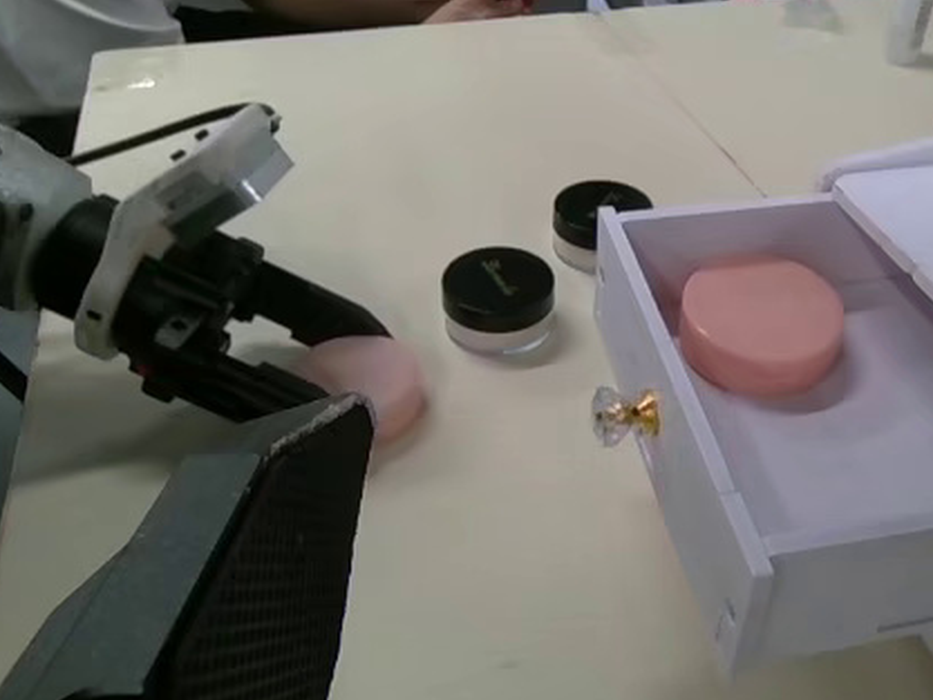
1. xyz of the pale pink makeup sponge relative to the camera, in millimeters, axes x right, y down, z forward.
(59, -8, 290)
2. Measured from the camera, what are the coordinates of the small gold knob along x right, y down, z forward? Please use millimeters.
(9, 20, 257)
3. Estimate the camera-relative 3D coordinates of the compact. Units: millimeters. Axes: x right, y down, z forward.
(-43, -27, 419)
